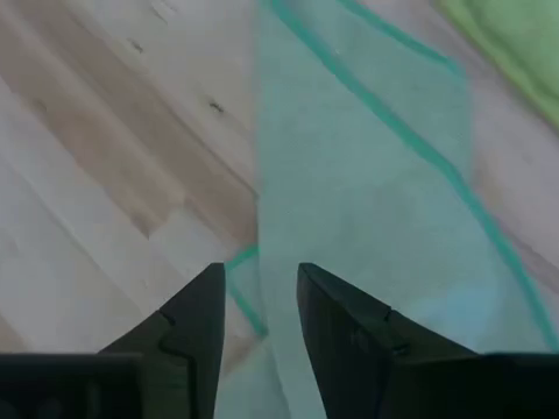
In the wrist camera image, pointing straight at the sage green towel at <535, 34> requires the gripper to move up.
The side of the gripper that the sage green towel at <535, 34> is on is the right.
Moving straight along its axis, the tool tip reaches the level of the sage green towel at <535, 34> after 5 in.
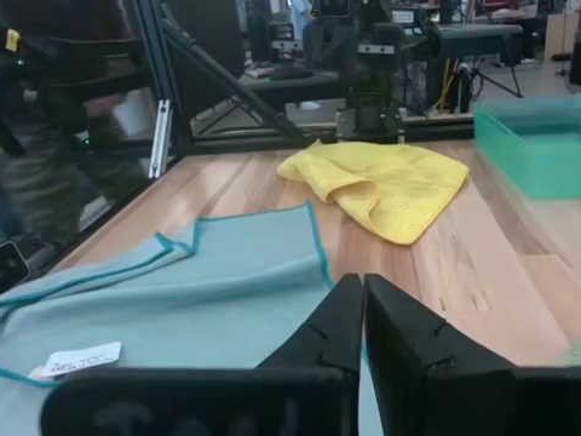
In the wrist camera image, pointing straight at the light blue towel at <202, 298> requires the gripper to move down.
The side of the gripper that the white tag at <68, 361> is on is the left.
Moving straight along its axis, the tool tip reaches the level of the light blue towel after 9 in.
